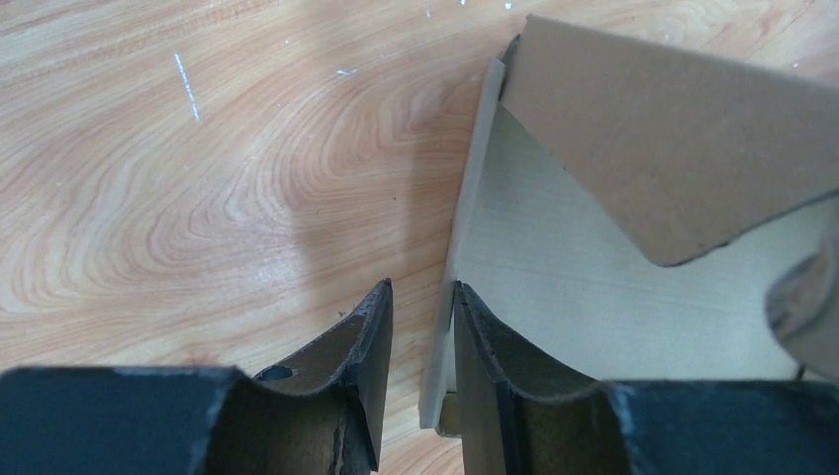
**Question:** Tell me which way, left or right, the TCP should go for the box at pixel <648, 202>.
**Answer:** right

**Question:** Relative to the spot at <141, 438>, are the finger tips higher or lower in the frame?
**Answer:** higher

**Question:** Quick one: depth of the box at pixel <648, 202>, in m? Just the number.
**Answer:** 0.097

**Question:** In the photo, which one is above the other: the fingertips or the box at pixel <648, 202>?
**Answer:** the box at pixel <648, 202>

